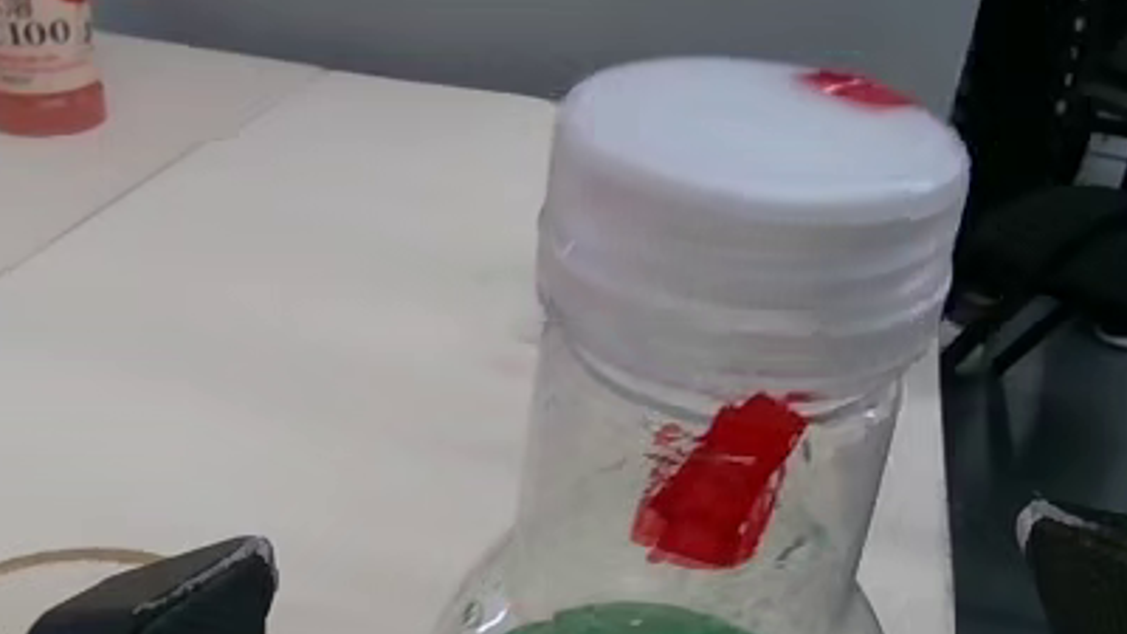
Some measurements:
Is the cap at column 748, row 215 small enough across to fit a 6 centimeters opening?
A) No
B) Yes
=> B
